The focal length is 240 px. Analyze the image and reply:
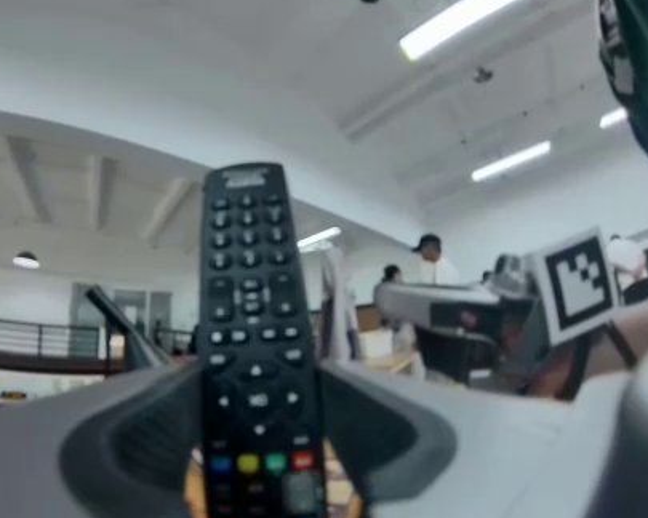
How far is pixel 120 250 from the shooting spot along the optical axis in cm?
467.0

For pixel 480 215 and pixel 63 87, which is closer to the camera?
pixel 63 87

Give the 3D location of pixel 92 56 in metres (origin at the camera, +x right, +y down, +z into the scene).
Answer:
(-1.358, -1.303, 0.757)

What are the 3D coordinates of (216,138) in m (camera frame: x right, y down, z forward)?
(-0.701, -0.839, 1.421)

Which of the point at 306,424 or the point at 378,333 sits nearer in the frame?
the point at 306,424

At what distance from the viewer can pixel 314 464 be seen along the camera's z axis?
8.2 centimetres

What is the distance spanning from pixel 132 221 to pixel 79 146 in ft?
14.809

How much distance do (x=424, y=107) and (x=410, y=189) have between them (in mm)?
1715

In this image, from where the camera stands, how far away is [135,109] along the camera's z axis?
98.3 cm

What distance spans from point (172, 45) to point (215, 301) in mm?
2328

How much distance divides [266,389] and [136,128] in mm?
1560

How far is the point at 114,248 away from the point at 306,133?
5.570m

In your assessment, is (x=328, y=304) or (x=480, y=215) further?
(x=480, y=215)

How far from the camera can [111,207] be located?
3577mm

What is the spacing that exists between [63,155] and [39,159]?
46.2cm

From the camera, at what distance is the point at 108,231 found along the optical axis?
4.351 meters

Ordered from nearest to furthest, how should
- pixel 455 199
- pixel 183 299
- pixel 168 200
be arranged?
1. pixel 168 200
2. pixel 455 199
3. pixel 183 299

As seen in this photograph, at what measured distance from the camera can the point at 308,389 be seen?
94 millimetres

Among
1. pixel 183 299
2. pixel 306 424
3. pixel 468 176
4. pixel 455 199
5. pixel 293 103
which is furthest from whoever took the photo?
pixel 183 299

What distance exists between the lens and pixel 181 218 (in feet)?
14.470

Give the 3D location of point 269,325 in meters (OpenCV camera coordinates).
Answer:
(-0.022, 0.029, 0.099)

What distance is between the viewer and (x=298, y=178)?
2.007m

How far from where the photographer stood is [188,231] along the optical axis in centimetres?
500.7
